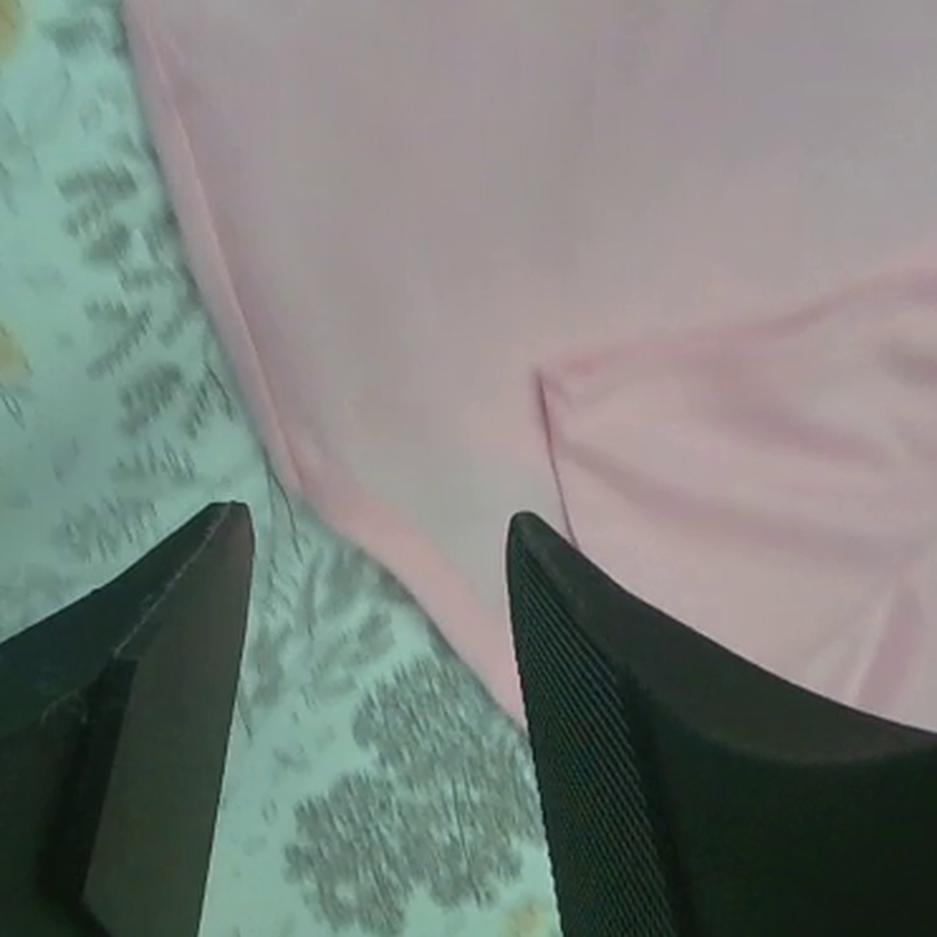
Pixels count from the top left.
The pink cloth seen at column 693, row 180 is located 7.6 inches from the end effector's fingertips.
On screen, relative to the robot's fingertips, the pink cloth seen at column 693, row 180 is higher.
